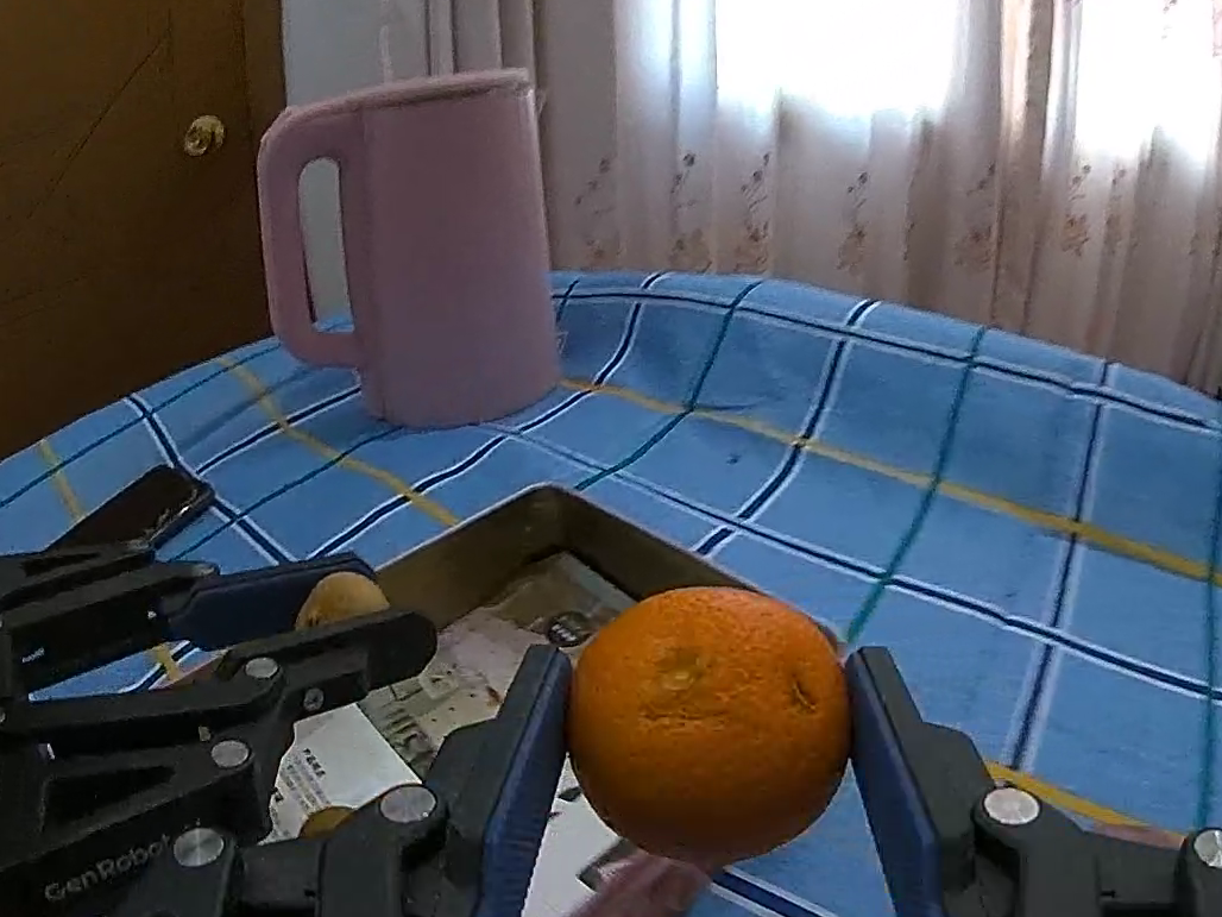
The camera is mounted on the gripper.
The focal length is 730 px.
camera-to-blue checked cloth seen at (1166, 614) distance	27.7 centimetres
camera-to-large orange seen at (710, 722) distance	9.7 centimetres
estimated width of the large orange seen at (710, 722)	4.2 centimetres
